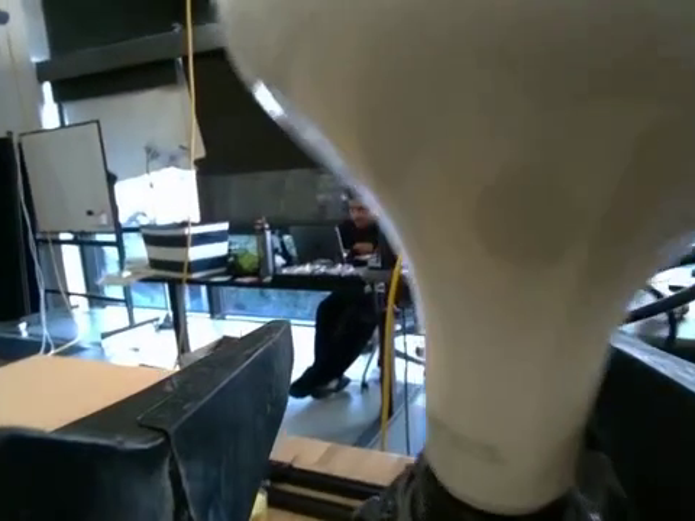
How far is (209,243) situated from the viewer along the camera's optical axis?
7.100ft

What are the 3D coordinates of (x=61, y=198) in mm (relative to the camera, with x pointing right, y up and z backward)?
(-2027, 437, -3482)

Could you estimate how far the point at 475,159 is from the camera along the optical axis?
0.183 feet

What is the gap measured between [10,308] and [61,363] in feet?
9.418

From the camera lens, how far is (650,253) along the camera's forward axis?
6.3 cm

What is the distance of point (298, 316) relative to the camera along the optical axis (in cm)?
335.6

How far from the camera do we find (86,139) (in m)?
3.344

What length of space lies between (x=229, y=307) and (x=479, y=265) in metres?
3.580

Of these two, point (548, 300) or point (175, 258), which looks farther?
point (175, 258)

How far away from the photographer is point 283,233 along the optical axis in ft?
7.582

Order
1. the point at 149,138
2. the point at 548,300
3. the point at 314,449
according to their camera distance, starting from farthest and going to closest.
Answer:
the point at 149,138 > the point at 314,449 > the point at 548,300

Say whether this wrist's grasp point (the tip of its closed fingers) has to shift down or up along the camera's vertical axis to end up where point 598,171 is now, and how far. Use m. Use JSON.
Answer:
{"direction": "up", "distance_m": 0.031}

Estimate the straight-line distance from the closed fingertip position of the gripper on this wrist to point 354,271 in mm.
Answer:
1811

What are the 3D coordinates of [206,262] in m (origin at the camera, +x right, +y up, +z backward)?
(-0.630, -0.010, -2.162)

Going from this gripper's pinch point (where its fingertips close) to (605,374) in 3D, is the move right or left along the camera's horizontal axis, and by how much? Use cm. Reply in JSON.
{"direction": "right", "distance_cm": 3.2}

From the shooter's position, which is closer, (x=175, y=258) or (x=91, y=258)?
(x=175, y=258)

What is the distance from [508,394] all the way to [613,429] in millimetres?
27

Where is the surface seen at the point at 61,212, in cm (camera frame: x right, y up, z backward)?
(-203.7, 34.6, -349.8)

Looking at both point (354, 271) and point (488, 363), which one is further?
point (354, 271)

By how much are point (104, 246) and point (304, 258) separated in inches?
75.58

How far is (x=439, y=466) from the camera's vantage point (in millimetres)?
92

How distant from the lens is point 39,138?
11.304 feet

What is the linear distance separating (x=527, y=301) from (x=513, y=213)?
16 millimetres

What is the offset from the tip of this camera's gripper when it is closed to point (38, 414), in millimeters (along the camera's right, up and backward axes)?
(-567, -255, -761)

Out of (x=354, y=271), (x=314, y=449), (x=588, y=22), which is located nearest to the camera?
(x=588, y=22)

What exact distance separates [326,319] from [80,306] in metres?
2.132

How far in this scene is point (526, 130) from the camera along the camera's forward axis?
52 mm
